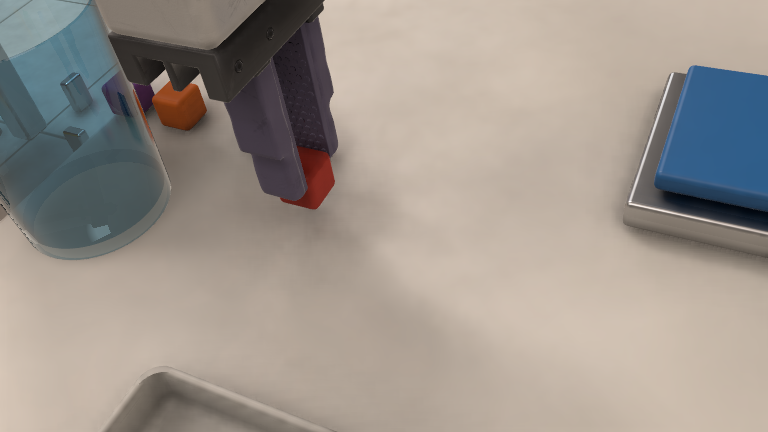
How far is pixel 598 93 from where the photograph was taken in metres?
0.421

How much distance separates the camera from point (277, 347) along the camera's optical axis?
1.066ft

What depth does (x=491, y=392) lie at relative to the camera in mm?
297

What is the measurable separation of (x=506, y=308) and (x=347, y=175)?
0.401ft

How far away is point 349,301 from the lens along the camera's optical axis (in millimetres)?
338

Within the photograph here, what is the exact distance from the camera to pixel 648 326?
309mm

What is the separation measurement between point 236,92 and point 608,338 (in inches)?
7.14

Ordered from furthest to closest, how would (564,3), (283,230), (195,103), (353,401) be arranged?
(564,3) → (195,103) → (283,230) → (353,401)

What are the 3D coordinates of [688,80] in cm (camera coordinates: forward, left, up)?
(37.5, -15.6, 6.9)

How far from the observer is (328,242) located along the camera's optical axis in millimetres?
365

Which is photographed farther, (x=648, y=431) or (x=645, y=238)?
(x=645, y=238)

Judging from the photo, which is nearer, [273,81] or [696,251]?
[273,81]

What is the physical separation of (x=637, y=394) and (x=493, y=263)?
0.287 feet

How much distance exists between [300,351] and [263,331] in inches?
0.86

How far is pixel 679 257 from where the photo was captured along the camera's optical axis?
0.332 meters

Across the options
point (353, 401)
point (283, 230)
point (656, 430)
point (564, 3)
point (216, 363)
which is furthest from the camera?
point (564, 3)

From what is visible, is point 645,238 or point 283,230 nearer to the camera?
point 645,238

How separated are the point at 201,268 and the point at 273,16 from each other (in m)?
0.150

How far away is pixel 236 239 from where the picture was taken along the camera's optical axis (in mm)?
375

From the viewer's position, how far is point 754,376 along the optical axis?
28.7 cm

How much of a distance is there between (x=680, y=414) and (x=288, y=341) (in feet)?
0.538

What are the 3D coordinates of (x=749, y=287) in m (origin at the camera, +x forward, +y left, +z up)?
(0.316, -0.158, -0.031)

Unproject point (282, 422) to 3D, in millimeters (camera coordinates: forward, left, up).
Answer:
(273, 38, -77)
